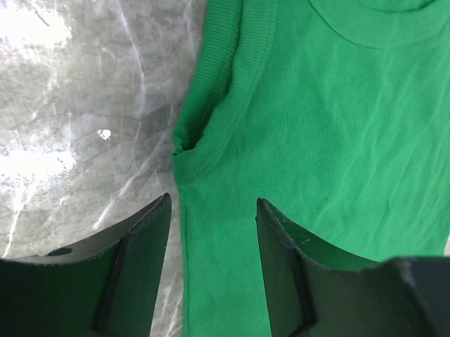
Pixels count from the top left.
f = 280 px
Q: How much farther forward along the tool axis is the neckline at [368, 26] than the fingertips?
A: ~0.124m
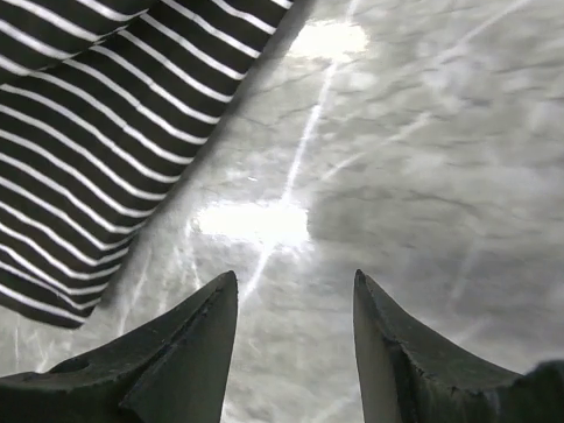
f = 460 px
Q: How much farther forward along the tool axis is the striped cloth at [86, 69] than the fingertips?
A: ~0.081m
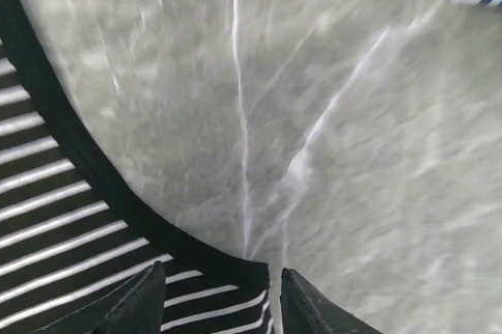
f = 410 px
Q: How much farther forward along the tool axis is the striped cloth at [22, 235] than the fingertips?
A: ~0.011m
